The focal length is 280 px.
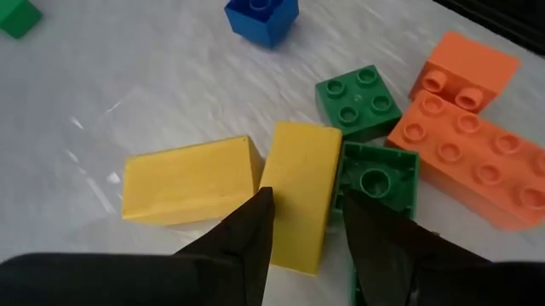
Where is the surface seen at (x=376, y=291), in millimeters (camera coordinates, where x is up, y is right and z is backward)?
(-37, 28, -76)

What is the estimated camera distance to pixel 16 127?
0.608 feet

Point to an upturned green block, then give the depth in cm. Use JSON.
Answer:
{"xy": [374, 184], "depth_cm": 11.7}

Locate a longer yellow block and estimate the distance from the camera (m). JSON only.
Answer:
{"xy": [189, 180], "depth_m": 0.119}

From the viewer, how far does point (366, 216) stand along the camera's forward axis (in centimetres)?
8.1

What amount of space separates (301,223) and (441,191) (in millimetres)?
74

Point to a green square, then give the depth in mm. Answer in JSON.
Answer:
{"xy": [358, 100], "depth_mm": 130}

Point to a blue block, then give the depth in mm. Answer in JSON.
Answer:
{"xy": [261, 15], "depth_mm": 156}

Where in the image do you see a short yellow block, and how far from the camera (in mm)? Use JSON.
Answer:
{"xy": [297, 191], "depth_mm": 110}

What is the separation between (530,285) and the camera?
0.110 ft

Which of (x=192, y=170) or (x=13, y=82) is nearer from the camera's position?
(x=192, y=170)

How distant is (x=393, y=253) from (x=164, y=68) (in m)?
0.177

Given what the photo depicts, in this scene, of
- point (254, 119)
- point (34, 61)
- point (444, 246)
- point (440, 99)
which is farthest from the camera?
point (34, 61)

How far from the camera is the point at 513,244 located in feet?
0.393

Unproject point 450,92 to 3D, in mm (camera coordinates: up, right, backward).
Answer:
(29, 78, -122)

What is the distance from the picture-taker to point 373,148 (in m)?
0.115

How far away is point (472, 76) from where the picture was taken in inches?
4.48

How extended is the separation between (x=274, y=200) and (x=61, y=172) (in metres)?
0.144

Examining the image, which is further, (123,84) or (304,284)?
(123,84)

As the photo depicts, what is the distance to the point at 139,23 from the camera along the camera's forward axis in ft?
0.662

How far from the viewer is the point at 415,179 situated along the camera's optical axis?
4.36 inches
